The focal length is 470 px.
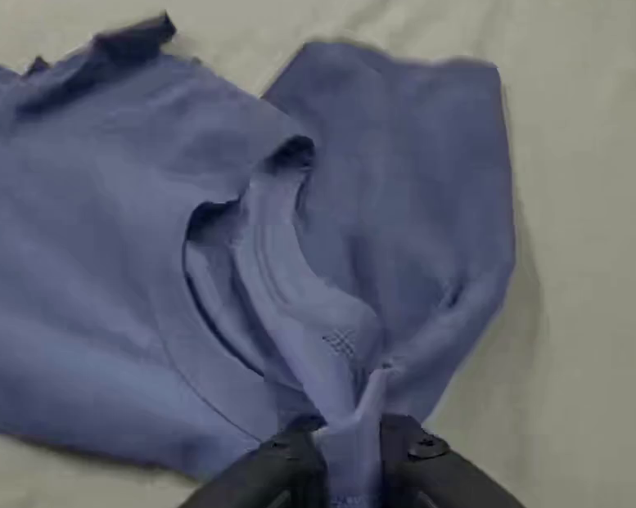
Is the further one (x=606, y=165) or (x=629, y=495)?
(x=606, y=165)

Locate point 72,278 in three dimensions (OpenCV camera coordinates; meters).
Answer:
(-0.118, 0.013, 0.204)

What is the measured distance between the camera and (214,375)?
0.493 ft

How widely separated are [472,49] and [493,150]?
14.3 centimetres

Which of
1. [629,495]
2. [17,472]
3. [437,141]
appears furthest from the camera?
[437,141]

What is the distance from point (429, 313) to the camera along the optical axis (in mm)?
167

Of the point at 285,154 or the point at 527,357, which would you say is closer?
the point at 527,357

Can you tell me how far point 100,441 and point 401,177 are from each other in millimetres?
191

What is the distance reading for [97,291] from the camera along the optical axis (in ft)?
0.68

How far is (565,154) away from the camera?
252mm

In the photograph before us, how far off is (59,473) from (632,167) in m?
0.35

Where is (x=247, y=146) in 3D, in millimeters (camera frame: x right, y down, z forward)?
(-40, -60, 254)

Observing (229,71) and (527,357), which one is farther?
(229,71)

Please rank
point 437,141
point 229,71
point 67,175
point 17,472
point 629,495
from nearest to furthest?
point 629,495, point 17,472, point 67,175, point 437,141, point 229,71

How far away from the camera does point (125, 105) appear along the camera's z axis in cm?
31.1

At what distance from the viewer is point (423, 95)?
281 millimetres

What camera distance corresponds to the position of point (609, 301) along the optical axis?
0.19 metres

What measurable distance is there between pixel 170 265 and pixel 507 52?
0.30 meters

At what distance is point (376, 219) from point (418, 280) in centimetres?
5.4

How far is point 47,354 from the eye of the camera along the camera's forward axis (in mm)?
189

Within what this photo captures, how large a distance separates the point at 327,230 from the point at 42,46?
0.51 metres

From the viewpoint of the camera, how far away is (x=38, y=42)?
0.50 metres

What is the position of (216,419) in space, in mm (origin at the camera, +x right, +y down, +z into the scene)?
(-33, 53, 142)
